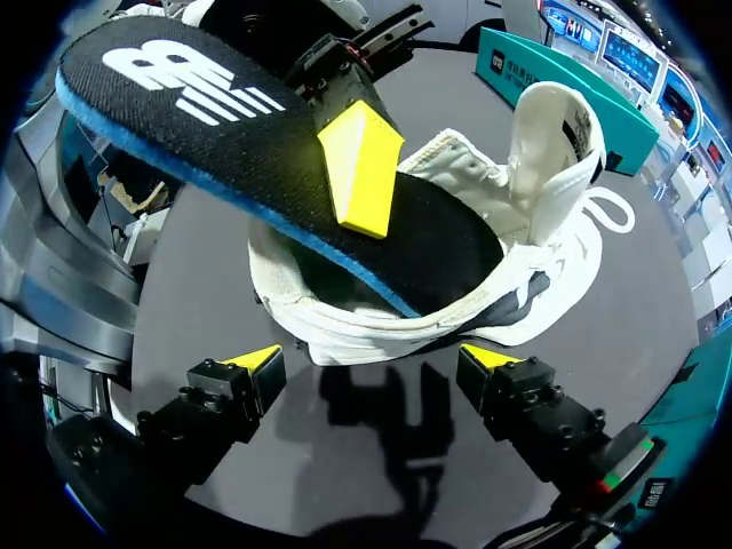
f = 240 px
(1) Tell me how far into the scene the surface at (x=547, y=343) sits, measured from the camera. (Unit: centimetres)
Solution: About 16.5 centimetres
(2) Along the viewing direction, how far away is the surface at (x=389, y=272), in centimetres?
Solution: About 7.8 centimetres
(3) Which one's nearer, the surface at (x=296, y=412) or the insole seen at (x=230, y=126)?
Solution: The insole seen at (x=230, y=126)
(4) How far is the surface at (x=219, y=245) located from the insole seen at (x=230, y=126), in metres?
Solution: About 0.239 metres
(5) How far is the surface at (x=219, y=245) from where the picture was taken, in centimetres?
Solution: About 23.8 centimetres
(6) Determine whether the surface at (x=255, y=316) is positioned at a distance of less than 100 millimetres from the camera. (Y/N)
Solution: N
